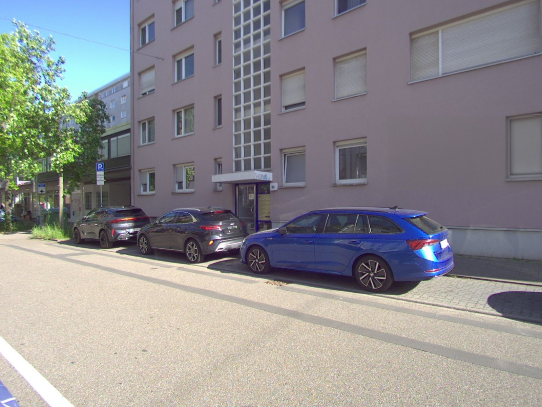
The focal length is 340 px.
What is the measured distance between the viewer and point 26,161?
17.2 metres

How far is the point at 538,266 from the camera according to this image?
309 inches

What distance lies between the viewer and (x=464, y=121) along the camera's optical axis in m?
9.20

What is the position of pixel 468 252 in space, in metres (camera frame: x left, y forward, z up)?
(-5.10, 9.14, -1.24)

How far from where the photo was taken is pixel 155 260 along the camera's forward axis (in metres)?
9.93

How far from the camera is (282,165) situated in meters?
13.0

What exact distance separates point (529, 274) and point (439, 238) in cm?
263

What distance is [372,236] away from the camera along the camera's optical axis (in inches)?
245

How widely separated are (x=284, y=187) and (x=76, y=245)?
940cm

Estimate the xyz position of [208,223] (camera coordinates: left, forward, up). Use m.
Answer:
(1.74, 9.31, -0.54)

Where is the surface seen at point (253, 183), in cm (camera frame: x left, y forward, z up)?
(75, 1387, 80)

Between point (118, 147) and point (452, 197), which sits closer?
point (452, 197)

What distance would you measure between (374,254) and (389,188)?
4.70 m

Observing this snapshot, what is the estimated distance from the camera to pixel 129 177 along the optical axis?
908 inches

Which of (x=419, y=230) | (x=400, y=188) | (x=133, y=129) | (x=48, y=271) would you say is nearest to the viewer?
(x=419, y=230)

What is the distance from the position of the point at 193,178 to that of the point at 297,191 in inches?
338

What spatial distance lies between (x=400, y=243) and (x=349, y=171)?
794cm

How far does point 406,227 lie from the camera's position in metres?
5.95

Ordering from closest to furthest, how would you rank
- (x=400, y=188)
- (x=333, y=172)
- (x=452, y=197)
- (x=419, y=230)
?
(x=419, y=230)
(x=452, y=197)
(x=400, y=188)
(x=333, y=172)

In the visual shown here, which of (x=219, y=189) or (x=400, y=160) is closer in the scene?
(x=400, y=160)

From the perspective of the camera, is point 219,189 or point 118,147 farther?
point 118,147

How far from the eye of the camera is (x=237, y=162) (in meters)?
14.7

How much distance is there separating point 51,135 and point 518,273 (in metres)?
21.8
